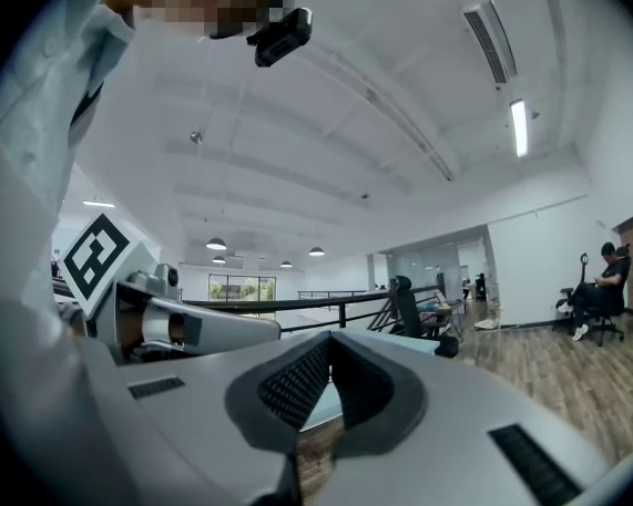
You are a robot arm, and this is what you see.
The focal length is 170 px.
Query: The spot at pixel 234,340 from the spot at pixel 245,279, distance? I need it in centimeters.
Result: 660.4
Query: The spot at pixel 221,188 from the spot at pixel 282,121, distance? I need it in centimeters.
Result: 274.7
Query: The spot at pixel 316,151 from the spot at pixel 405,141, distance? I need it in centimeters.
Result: 178.6
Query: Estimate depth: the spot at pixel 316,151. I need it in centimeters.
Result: 310.7
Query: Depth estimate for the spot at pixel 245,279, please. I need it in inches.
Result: 240.0
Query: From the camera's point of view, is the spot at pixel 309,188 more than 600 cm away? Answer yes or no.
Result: No.
